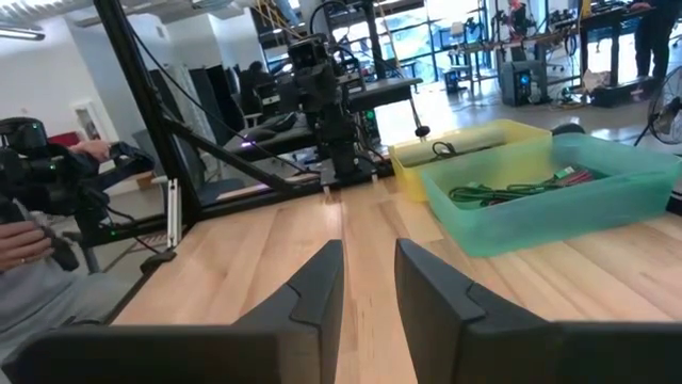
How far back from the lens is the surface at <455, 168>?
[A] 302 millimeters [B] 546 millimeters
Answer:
[B]
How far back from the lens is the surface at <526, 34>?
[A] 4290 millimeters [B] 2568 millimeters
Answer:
[A]
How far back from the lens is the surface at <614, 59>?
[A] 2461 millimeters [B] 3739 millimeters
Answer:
[B]
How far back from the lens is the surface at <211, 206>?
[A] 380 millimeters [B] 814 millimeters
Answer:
[B]
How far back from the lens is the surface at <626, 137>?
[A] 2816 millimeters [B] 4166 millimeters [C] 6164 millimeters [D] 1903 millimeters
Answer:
[A]
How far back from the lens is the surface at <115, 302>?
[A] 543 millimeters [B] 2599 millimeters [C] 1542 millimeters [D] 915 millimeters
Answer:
[A]
